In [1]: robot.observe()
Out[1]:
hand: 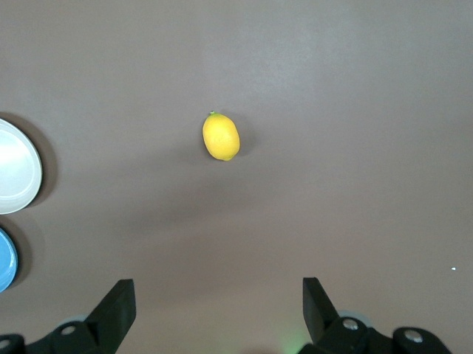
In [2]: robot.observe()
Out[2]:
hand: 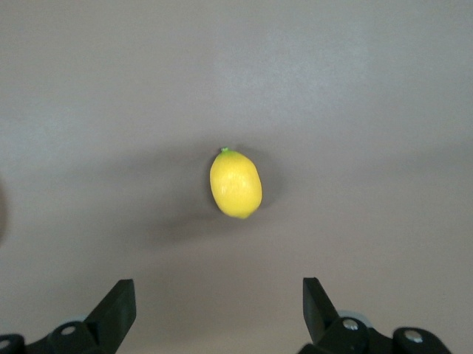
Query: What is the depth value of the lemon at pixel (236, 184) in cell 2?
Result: 337 millimetres
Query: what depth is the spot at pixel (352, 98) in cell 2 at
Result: 373 millimetres
